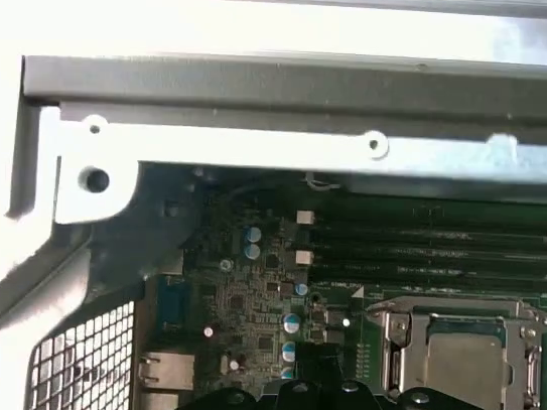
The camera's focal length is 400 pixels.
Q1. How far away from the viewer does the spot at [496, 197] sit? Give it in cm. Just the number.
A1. 20.3

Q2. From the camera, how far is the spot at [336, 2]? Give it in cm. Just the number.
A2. 24.7

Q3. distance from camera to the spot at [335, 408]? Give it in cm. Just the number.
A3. 10.3

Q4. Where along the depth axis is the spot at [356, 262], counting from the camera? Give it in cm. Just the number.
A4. 21.5

